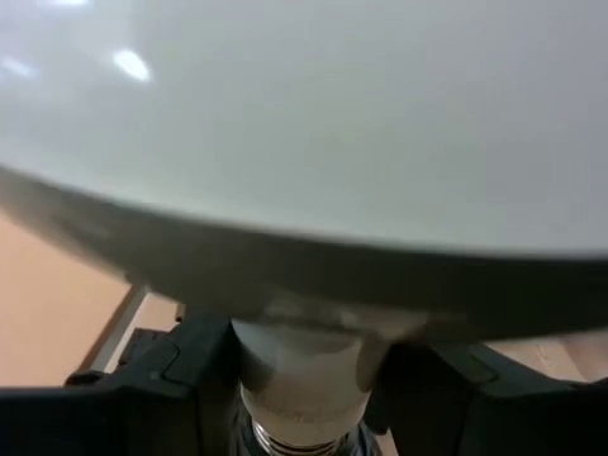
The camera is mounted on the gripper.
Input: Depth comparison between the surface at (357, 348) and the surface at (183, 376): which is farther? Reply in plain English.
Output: Between the surface at (357, 348) and the surface at (183, 376), the object deeper in the scene is the surface at (357, 348).
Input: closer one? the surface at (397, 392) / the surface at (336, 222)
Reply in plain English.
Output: Of the surface at (336, 222) and the surface at (397, 392), the one nearer the lens is the surface at (336, 222).
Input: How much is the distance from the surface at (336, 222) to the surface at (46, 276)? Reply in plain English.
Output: The estimated distance from the surface at (46, 276) to the surface at (336, 222) is 68.7 centimeters.
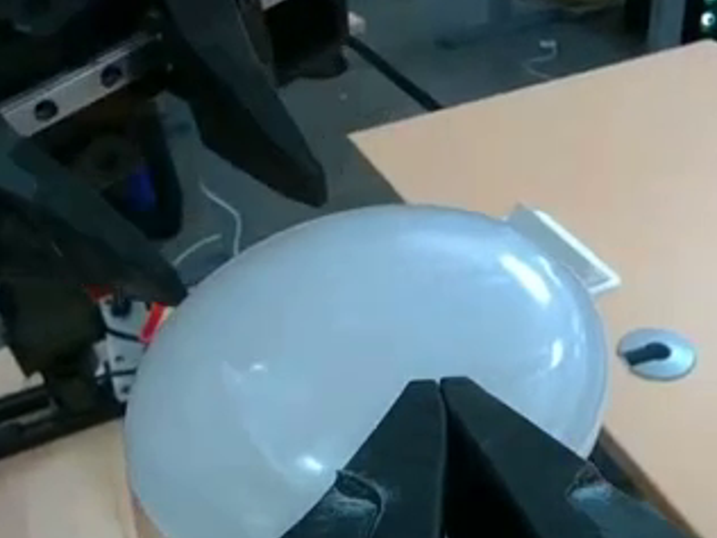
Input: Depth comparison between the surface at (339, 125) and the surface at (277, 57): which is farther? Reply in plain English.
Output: Between the surface at (339, 125) and the surface at (277, 57), the object deeper in the scene is the surface at (339, 125).
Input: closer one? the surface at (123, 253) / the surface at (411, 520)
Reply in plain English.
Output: Of the surface at (411, 520) and the surface at (123, 253), the one nearer the lens is the surface at (411, 520).
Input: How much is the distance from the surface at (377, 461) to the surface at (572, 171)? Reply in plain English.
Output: The estimated distance from the surface at (572, 171) to the surface at (377, 461) is 101.0 centimeters.
